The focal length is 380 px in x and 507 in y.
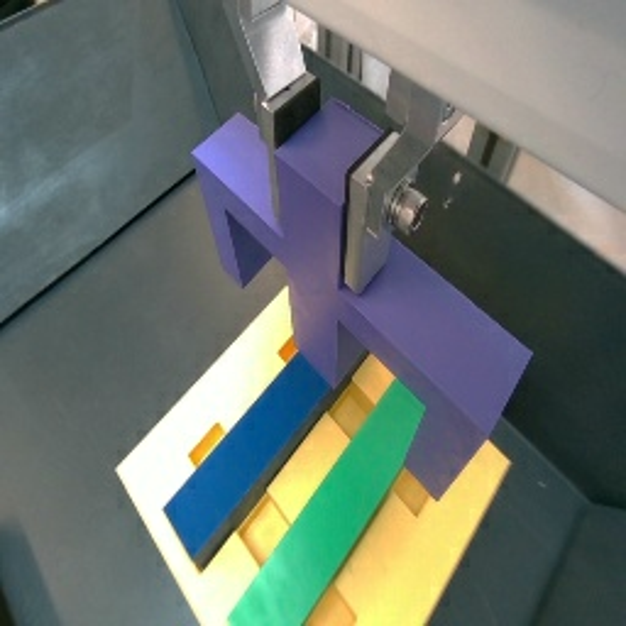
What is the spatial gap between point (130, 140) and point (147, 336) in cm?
20.7

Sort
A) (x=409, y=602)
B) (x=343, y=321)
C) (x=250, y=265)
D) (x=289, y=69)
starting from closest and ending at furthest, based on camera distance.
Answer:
(x=289, y=69), (x=343, y=321), (x=250, y=265), (x=409, y=602)

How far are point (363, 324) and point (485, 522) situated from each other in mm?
273

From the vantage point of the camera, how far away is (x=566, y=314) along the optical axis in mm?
297

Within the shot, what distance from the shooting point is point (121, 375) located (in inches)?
16.05

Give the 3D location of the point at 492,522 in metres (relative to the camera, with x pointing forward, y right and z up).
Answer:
(0.340, 0.168, -0.142)

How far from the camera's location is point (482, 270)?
33.8 cm

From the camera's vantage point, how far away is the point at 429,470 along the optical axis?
17.4 cm

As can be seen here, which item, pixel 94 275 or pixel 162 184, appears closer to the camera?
pixel 94 275

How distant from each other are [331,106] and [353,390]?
0.763 feet

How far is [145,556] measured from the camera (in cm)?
33.4

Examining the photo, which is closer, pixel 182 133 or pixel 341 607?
pixel 341 607

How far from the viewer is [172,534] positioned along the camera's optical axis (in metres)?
0.291

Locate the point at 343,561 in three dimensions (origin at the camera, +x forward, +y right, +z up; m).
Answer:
(0.263, 0.026, -0.130)

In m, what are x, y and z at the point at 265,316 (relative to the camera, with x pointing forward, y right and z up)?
(0.373, -0.040, -0.003)

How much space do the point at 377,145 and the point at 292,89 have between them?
0.120 ft

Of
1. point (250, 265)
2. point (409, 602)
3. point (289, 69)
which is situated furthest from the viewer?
point (409, 602)

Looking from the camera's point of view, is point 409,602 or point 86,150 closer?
point 409,602

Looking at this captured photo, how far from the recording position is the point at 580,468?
34.0 cm

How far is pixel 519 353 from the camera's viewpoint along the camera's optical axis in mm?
137

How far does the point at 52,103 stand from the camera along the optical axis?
1.482ft

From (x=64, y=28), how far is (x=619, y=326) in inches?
23.90

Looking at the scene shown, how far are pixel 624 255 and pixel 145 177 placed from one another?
1.724 feet
